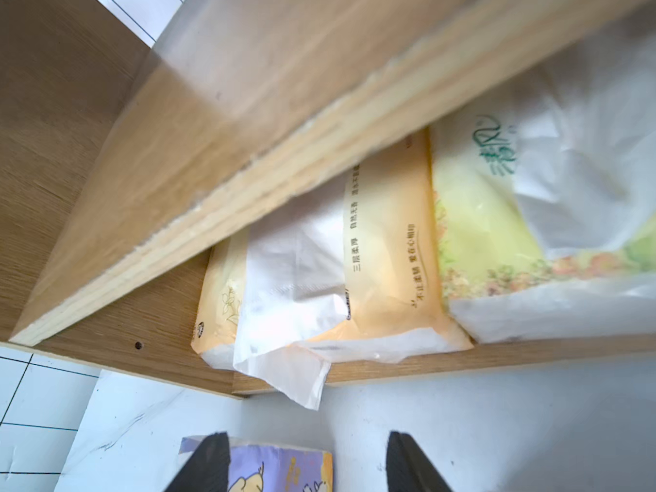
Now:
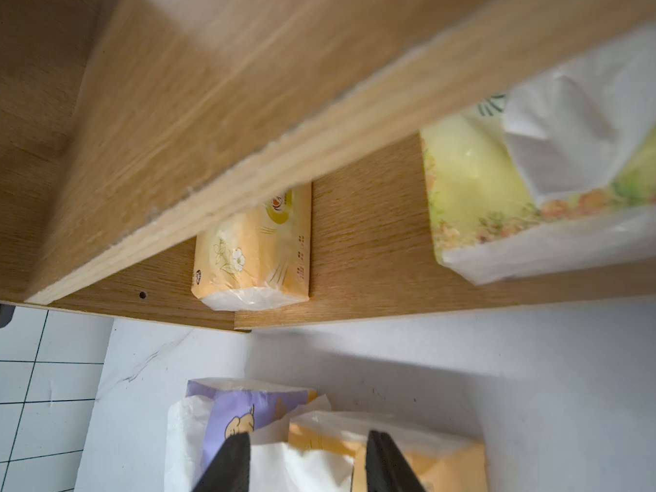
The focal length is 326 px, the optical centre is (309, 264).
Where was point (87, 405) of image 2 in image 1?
[49, 480]
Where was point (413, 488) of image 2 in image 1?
on the gripper
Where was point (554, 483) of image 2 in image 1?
out of view
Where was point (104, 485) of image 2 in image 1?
out of view
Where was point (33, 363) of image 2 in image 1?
out of view
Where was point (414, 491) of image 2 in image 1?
on the gripper
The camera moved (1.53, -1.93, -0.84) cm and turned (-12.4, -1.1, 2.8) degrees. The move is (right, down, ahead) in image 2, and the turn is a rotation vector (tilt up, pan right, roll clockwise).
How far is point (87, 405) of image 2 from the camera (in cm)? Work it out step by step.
Match in image 1: (49, 480)
Lens distortion: small, but non-square pixels can throw off triangulation
Estimated depth ≈ 60.5 cm
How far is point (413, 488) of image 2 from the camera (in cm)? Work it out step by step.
Match in image 1: it moves with the camera, so can't triangulate
Estimated depth ≈ 7.1 cm
